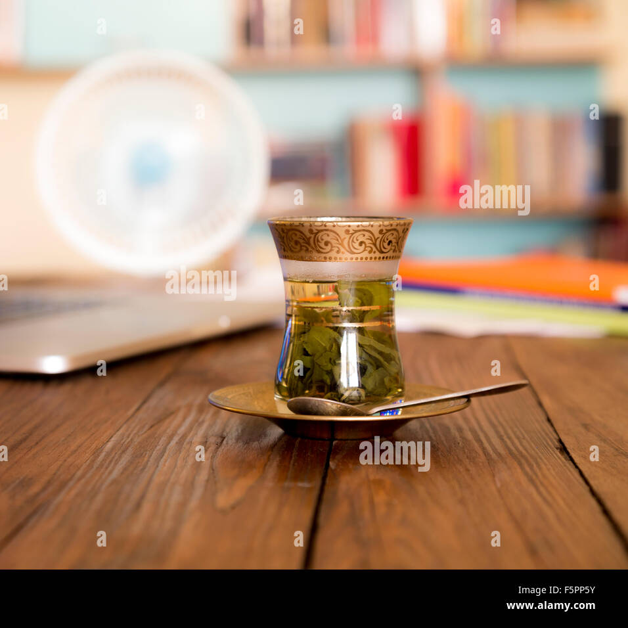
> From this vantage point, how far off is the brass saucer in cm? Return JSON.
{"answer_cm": 64.6}
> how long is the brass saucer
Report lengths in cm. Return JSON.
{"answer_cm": 12.1}
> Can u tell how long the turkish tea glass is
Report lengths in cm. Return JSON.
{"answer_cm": 8.8}
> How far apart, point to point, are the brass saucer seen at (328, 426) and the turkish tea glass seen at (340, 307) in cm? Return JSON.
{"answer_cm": 5.7}
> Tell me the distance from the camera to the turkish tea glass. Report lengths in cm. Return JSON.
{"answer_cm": 65.4}
